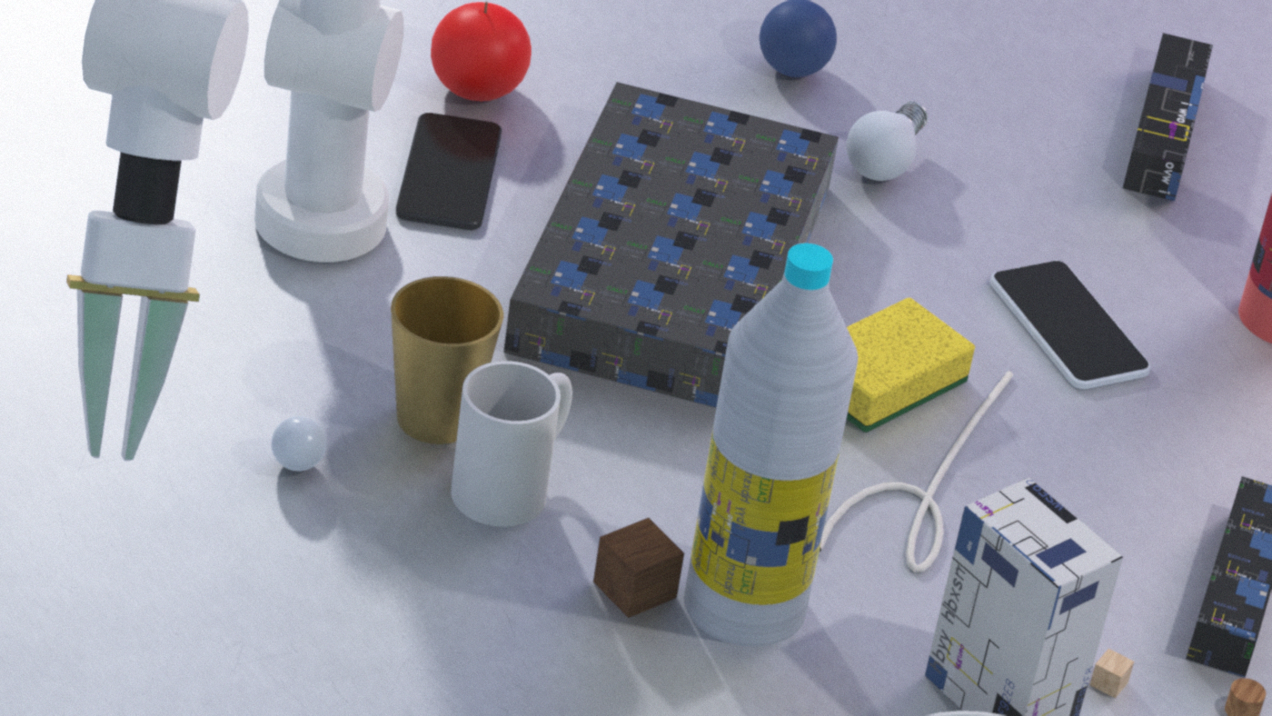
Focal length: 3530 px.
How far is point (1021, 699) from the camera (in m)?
2.39
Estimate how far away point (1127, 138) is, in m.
3.03
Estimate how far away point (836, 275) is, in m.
2.83
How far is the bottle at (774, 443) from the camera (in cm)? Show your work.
Real span ~ 8.7 cm
Opposite edges: (712, 433), (838, 455)
Apparent span = sqrt((838 - 712)**2 + (455 - 433)**2) = 128 px
Depth = focal length * real span / apparent span = 3530 * 8.7 / 128 = 239.9 cm
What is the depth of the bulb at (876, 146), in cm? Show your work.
Real span ~ 5.7 cm
Opposite edges: (847, 154), (914, 136)
Apparent span = sqrt((914 - 847)**2 + (154 - 136)**2) = 69 px
Depth = focal length * real span / apparent span = 3530 * 5.7 / 69 = 291.6 cm
